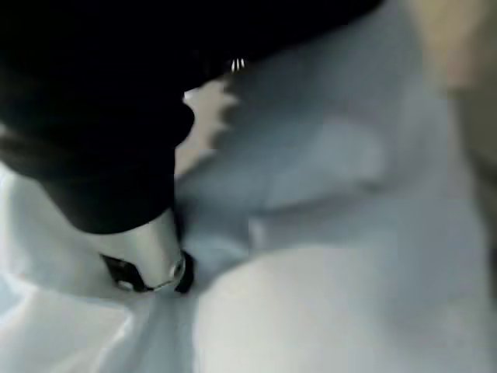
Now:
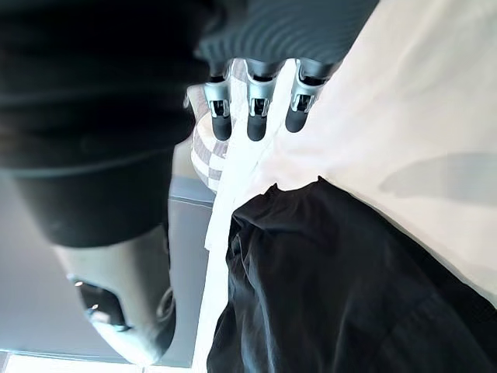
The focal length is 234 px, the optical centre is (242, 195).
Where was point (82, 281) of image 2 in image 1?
on the gripper
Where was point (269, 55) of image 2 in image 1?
moved
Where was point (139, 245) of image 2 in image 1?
on the gripper
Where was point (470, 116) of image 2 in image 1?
out of view
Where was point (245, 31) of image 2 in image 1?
moved
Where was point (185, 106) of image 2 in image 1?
on the gripper
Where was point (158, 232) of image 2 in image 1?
on the gripper
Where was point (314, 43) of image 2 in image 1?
moved
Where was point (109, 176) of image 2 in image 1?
on the gripper
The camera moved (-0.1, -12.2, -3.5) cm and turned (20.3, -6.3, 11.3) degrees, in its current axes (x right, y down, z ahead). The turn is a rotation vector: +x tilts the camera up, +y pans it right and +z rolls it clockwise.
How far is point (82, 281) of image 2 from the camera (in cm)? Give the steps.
Same point in image 1: it moves with the camera, so can't triangulate
Depth by eye ~ 7.0 cm
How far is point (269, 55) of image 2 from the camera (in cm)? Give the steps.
Same point in image 1: it moved, so can't triangulate
Depth by eye ~ 7.5 cm
